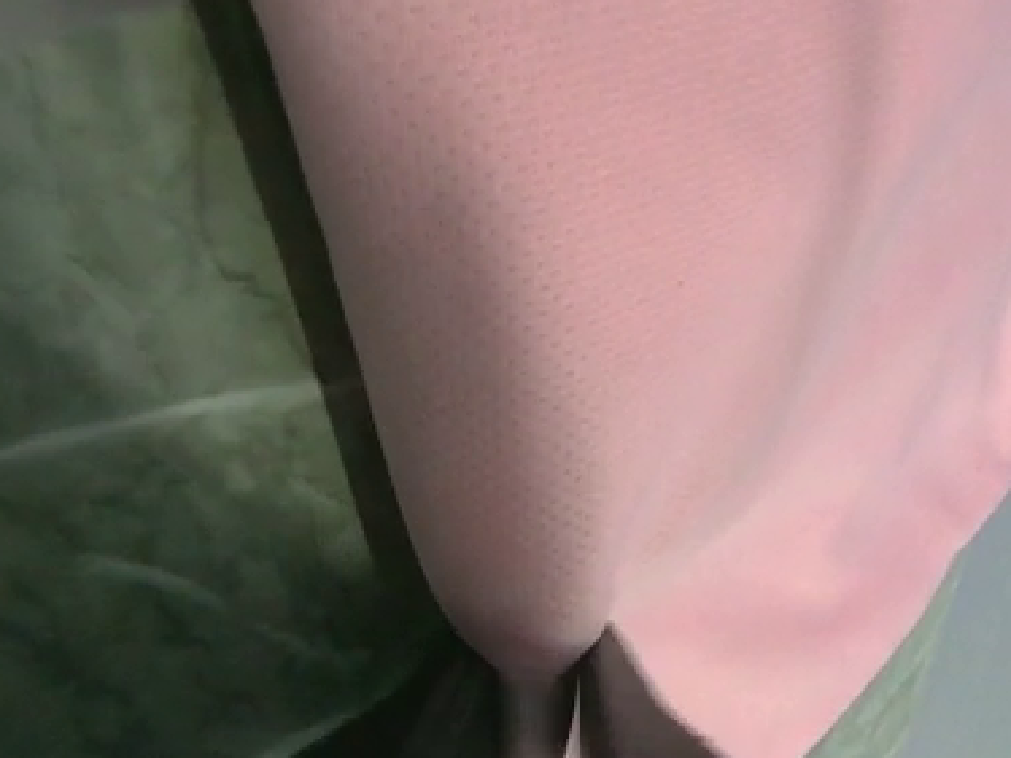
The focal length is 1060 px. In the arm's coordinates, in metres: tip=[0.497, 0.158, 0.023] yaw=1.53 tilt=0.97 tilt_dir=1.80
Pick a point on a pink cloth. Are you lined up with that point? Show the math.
Pink cloth: at (696, 152)
Where the gripper would land if lowered vertically: (497, 614)
Offset right in the picture ~ 0.009 m
Offset up in the picture ~ 0.068 m
Picture right, in the arm's axes = (cos(yaw), sin(yaw)) = (cos(1.53), sin(1.53)) = (0.041, 0.999)
Picture up, in the arm's axes = (-sin(yaw), cos(yaw)) = (-0.999, 0.041)
Move = offset right * picture right + offset up * picture up = 0.009 * (0.041, 0.999) + 0.068 * (-0.999, 0.041) = (-0.068, 0.012) m
New position = tip + move = (0.497, 0.158) + (-0.068, 0.012) = (0.429, 0.170) m
Length of the move = sqrt((-0.068)**2 + 0.012**2) = 0.069 m
Lined up (within 0.02 m)? 0.069 >= 0.02, so no
